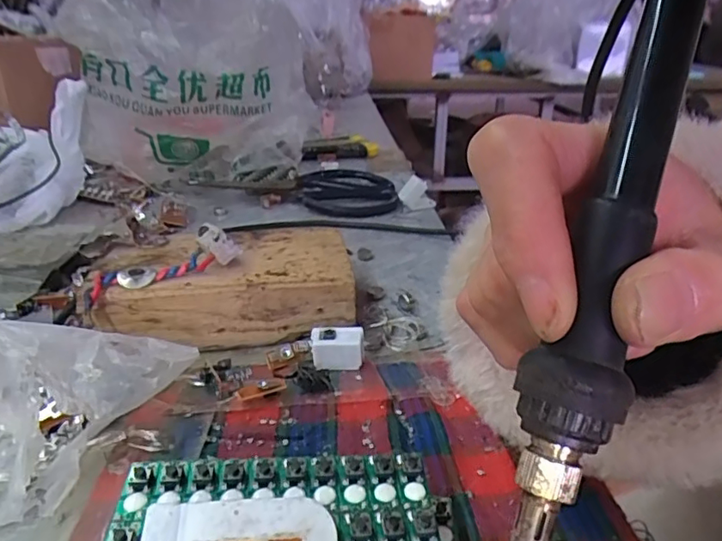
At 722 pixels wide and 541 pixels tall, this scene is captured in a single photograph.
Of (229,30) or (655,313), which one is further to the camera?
(229,30)

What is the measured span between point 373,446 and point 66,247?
0.928 ft

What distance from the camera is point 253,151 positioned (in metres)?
0.579

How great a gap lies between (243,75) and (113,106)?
112mm

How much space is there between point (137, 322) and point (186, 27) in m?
0.283

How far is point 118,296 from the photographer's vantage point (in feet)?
0.944

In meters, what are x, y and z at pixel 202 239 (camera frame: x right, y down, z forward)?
(-0.087, -0.017, 0.308)

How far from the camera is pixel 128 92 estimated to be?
0.464 metres

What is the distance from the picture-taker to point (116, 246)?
331mm

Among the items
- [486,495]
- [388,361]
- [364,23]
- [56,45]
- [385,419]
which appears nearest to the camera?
[486,495]

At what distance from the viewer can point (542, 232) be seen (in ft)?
0.383

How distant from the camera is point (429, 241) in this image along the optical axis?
1.517 feet

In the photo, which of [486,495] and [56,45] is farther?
[56,45]

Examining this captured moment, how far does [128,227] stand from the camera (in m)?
0.330

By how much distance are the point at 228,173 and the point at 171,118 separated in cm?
9.1

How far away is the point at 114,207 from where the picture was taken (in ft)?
1.645

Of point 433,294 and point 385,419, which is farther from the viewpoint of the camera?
point 433,294

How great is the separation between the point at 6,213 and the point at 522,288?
47.5cm

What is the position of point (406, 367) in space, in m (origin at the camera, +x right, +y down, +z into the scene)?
(0.024, 0.050, 0.290)

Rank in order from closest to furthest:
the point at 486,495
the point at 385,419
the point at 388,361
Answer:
1. the point at 486,495
2. the point at 385,419
3. the point at 388,361

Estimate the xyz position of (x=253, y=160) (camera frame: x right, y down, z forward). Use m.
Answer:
(-0.113, -0.116, 0.587)

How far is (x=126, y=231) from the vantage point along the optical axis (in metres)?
0.331

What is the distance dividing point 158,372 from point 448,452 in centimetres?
12.5
